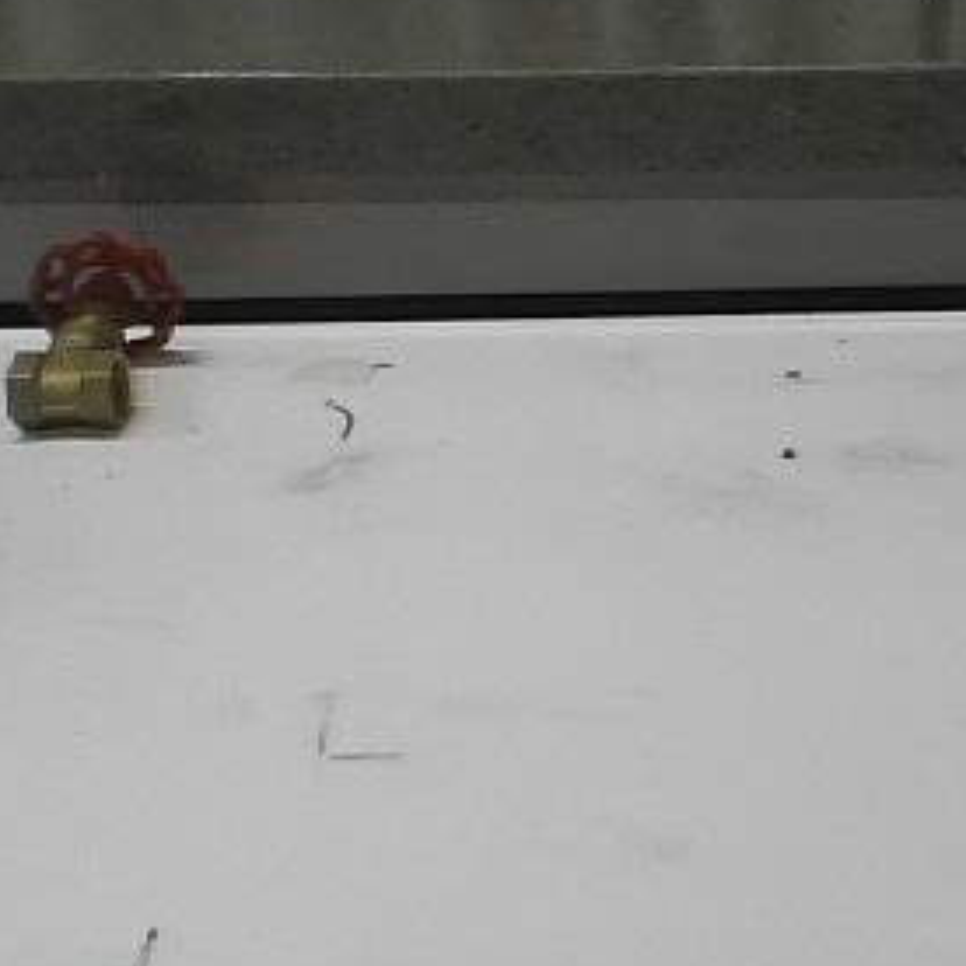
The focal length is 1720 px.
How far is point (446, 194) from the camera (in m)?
0.648
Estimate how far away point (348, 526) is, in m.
0.509
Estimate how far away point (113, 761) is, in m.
0.402
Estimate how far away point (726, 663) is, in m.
0.440
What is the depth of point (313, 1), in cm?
125.8
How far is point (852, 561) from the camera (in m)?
0.486
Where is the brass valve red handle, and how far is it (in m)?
(96, 288), 0.600 m
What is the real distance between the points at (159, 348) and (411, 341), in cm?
9.0
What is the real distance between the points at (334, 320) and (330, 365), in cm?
4.0
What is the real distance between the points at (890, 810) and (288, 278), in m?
0.372
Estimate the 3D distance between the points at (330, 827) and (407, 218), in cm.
32.5
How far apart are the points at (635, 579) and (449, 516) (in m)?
0.069
